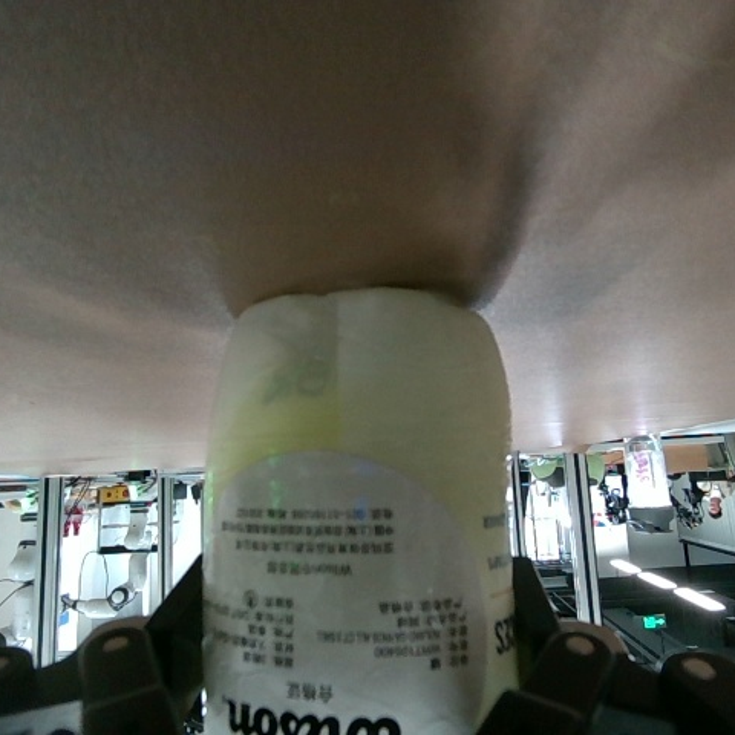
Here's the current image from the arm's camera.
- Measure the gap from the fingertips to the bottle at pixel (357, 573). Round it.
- 0.07 m
